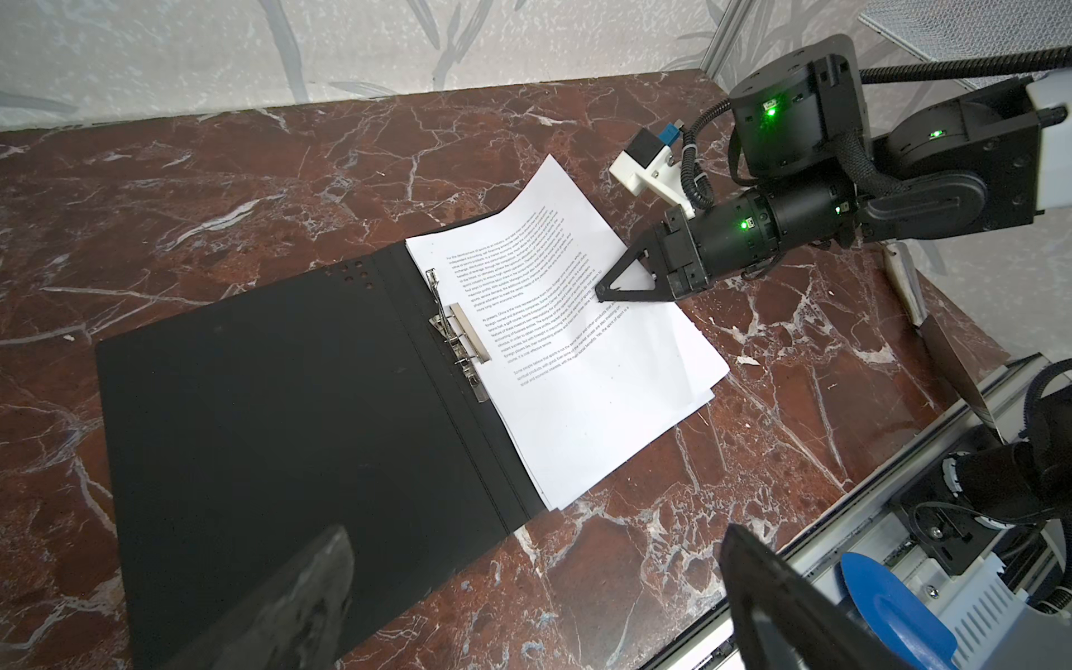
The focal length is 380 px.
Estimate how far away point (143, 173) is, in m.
0.420
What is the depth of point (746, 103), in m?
0.257
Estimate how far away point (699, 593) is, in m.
0.310
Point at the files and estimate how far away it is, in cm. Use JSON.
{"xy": [604, 406], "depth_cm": 37.4}
